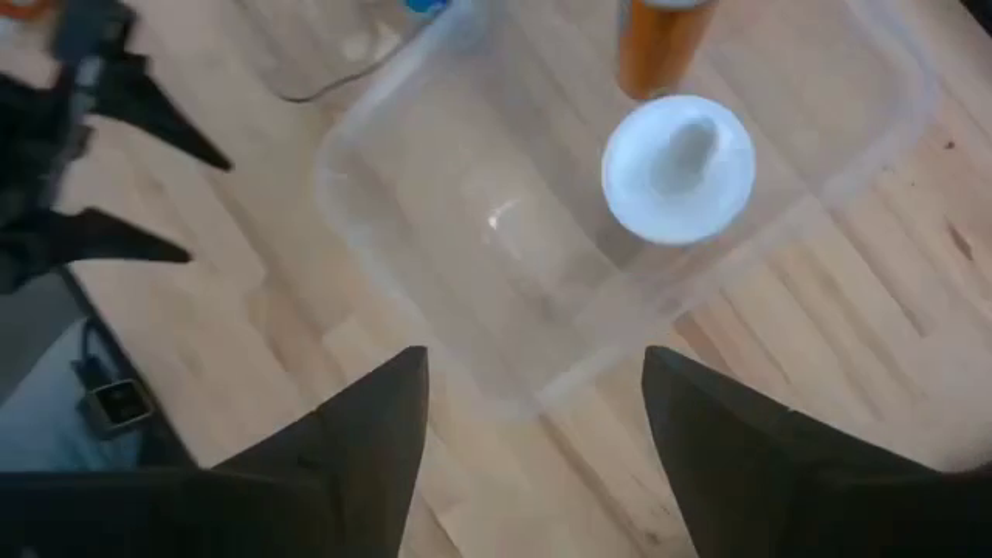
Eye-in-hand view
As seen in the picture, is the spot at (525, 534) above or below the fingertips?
below

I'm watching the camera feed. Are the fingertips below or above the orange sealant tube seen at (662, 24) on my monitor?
below

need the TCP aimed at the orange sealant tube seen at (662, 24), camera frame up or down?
up

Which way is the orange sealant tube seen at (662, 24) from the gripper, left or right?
right

